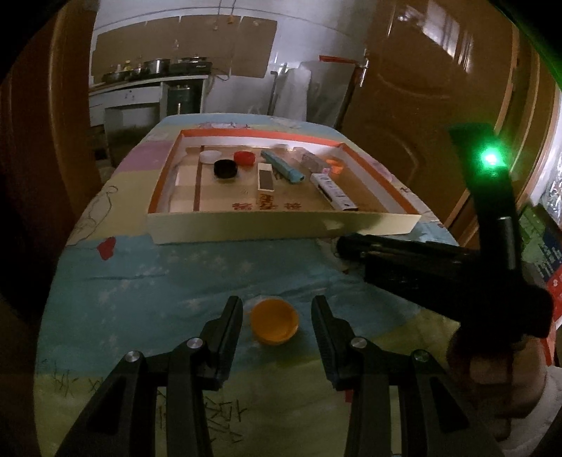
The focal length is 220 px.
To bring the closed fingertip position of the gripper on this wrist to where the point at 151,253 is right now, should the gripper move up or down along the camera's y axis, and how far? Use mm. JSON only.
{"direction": "up", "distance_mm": 28}

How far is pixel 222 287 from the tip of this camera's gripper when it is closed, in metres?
0.045

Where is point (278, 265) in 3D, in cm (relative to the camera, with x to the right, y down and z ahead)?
(0.0, 1.6, 17.6)

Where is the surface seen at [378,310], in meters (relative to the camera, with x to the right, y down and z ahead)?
(0.083, 0.053, 0.160)

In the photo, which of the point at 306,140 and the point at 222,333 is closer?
the point at 222,333

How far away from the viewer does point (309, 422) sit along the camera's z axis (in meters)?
0.095

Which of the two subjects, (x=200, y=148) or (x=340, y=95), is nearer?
(x=200, y=148)

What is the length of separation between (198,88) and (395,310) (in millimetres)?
1815

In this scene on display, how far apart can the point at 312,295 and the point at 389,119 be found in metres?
0.910

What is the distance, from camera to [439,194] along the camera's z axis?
0.530 meters

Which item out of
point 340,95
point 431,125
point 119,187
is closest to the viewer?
point 119,187

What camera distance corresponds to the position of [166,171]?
0.205 metres

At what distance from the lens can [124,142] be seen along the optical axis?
1340 mm

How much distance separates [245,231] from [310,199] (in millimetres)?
107

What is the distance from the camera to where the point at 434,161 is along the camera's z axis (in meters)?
0.532

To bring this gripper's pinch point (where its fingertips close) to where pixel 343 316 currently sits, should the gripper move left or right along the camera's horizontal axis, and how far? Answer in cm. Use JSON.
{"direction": "right", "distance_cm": 4.9}

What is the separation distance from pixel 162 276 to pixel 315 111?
1.784 m

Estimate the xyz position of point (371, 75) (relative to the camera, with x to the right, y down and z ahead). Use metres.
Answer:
(0.462, -0.846, 0.746)

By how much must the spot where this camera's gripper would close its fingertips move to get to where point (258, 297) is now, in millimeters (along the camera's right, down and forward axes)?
(-14, 2, 21)

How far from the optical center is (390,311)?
0.161m

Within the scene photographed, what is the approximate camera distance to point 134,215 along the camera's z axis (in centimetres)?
17.9

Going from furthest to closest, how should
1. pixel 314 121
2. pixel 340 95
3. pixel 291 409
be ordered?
pixel 314 121, pixel 340 95, pixel 291 409

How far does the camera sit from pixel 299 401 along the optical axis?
0.104 metres

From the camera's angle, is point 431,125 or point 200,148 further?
point 431,125

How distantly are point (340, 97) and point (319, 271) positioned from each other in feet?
4.635

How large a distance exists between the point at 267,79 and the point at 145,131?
47.85 inches

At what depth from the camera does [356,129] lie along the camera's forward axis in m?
0.952
